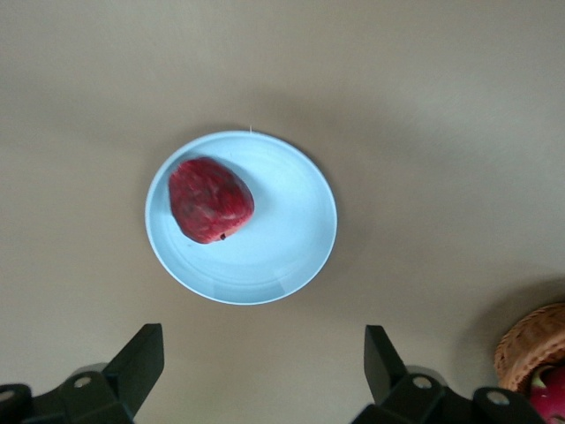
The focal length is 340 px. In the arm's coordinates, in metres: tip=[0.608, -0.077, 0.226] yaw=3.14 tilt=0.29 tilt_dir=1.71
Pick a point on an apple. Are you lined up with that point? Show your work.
Apple: at (213, 203)
Going straight down, the gripper lands at: (266, 198)
Offset right in the image ~ -0.046 m
Offset up in the image ~ 0.020 m
Image right, in the arm's axes = (cos(yaw), sin(yaw)) = (cos(3.14), sin(3.14)) = (-1.000, 0.002)
Image up, in the arm's axes = (-sin(yaw), cos(yaw)) = (-0.002, -1.000)
Move = offset right * image right + offset up * image up = -0.046 * (-1.000, 0.002) + 0.020 * (-0.002, -1.000) = (0.046, -0.020) m
Target = tip + move = (0.608, -0.077) + (0.046, -0.020) = (0.654, -0.097) m
Length of the move = sqrt(0.046**2 + (-0.020)**2) = 0.050 m
Lined up (within 0.02 m)? 0.050 >= 0.02, so no
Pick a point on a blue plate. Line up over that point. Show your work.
Blue plate: at (271, 258)
Going straight down, the gripper lands at: (266, 198)
Offset right in the image ~ 0.002 m
Offset up in the image ~ -0.074 m
Image right, in the arm's axes = (cos(yaw), sin(yaw)) = (cos(3.14), sin(3.14)) = (-1.000, 0.002)
Image up, in the arm's axes = (-sin(yaw), cos(yaw)) = (-0.002, -1.000)
Move = offset right * image right + offset up * image up = 0.002 * (-1.000, 0.002) + (-0.074) * (-0.002, -1.000) = (-0.002, 0.074) m
Target = tip + move = (0.608, -0.077) + (-0.002, 0.074) = (0.606, -0.003) m
Length of the move = sqrt((-0.002)**2 + 0.074**2) = 0.074 m
Lined up before the move (within 0.02 m)? 0.074 >= 0.02, so no
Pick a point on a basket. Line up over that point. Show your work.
Basket: at (534, 344)
Going straight down, the gripper lands at: (266, 198)
Offset right in the image ~ 0.315 m
Offset up in the image ~ -0.182 m
Image right, in the arm's axes = (cos(yaw), sin(yaw)) = (cos(3.14), sin(3.14)) = (-1.000, 0.002)
Image up, in the arm's axes = (-sin(yaw), cos(yaw)) = (-0.002, -1.000)
Move = offset right * image right + offset up * image up = 0.315 * (-1.000, 0.002) + (-0.182) * (-0.002, -1.000) = (-0.315, 0.183) m
Target = tip + move = (0.608, -0.077) + (-0.315, 0.183) = (0.293, 0.106) m
Length of the move = sqrt((-0.315)**2 + 0.183**2) = 0.364 m
Lined up before the move (within 0.02 m)? 0.364 >= 0.02, so no
